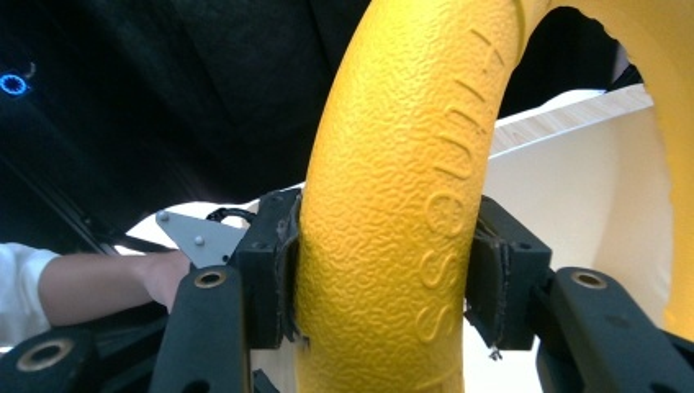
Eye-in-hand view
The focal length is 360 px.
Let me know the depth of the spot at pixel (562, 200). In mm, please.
244
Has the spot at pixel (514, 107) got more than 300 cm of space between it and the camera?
no
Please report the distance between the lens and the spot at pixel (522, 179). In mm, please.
228
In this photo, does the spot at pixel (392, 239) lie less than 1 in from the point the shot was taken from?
no
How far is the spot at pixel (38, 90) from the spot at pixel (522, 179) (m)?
1.419
